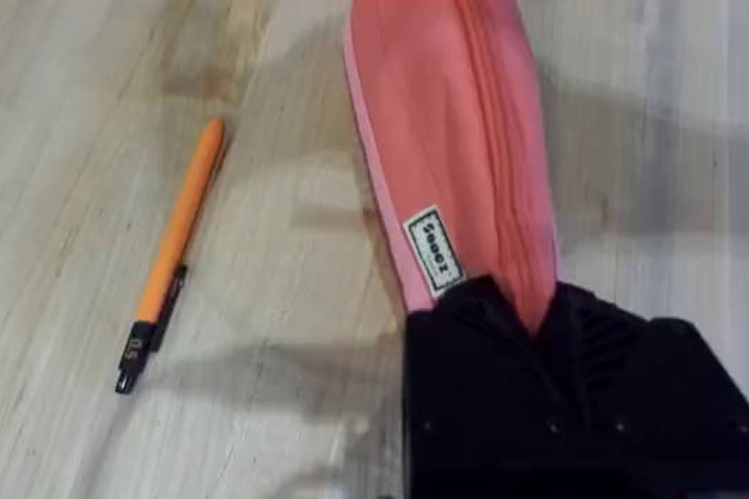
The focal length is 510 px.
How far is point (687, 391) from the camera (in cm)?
13.6
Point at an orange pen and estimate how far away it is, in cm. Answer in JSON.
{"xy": [169, 269], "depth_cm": 24.8}
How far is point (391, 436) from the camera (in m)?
0.240
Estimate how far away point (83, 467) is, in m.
0.226
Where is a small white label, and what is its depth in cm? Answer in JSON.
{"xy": [439, 262], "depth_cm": 20.6}
